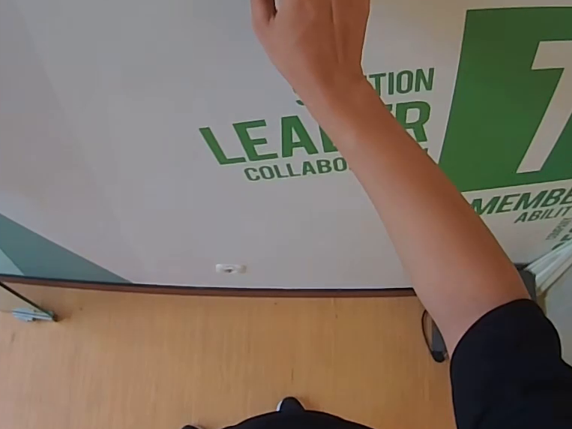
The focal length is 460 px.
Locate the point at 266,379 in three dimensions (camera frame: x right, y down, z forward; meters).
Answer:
(-0.053, 0.575, 1.540)

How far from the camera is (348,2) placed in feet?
1.209

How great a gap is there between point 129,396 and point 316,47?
1433mm

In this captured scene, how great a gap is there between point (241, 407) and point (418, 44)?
4.290ft

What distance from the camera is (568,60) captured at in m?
0.553

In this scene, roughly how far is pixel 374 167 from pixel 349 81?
77 mm

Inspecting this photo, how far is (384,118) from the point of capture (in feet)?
1.266

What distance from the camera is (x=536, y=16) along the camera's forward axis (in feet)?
1.584

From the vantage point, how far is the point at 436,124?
27.26 inches

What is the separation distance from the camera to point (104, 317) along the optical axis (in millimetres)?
1528

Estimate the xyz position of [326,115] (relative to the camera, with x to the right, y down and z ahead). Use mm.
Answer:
(37, -85, 396)

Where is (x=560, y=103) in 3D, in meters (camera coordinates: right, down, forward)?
(0.463, -0.171, 0.652)

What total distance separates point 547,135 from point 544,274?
0.805 m

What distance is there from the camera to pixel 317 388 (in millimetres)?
1518

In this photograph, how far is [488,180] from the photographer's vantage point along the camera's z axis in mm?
883

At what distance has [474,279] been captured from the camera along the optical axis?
14.24 inches
